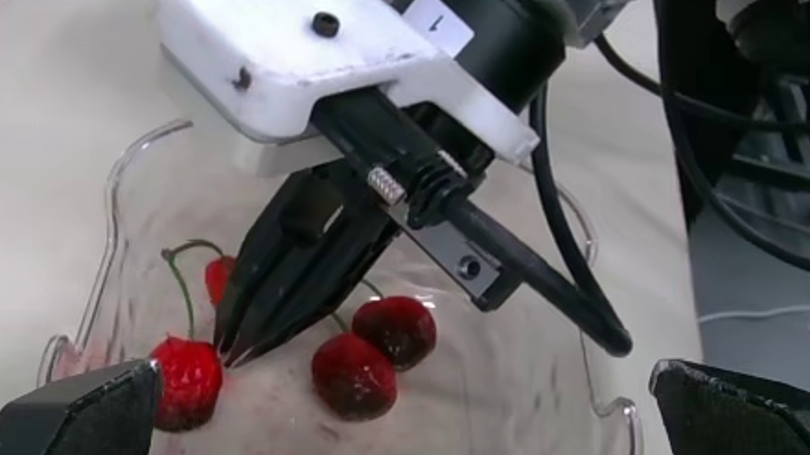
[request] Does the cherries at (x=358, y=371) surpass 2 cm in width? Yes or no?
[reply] Yes.
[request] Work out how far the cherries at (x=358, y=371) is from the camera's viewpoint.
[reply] About 25.4 cm.
